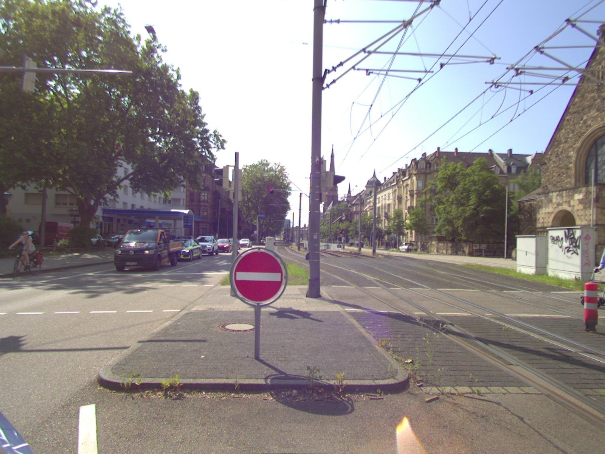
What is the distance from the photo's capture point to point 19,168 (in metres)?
23.7

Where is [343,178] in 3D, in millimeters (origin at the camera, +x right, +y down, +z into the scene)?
(996, -1146, 9174)

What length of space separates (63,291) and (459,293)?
36.6ft

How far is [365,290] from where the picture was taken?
11.2 meters

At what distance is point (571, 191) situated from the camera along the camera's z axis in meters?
35.4

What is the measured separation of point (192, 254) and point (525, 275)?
1857 cm

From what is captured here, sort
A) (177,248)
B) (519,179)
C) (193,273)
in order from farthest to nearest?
(519,179) > (177,248) > (193,273)

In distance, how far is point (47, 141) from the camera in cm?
2519

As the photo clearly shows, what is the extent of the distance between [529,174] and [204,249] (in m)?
61.4

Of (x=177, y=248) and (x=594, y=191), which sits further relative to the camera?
(x=594, y=191)

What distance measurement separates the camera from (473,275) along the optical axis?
17.9 m

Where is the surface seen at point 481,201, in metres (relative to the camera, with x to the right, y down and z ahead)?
(21.87, -3.09, 47.19)

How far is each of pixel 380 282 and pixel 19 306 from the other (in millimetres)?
10428

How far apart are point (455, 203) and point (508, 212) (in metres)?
6.50

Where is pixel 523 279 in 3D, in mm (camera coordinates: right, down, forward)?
(9120, 2098, 15963)

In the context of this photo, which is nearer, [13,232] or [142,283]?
[142,283]

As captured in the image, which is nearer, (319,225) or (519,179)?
(319,225)

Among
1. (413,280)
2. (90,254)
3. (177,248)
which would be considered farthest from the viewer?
(90,254)

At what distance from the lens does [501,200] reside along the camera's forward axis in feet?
158

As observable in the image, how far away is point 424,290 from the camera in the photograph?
11697 mm

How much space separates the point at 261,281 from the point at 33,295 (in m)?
6.14

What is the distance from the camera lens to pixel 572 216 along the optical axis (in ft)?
127

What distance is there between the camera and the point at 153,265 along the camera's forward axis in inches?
655
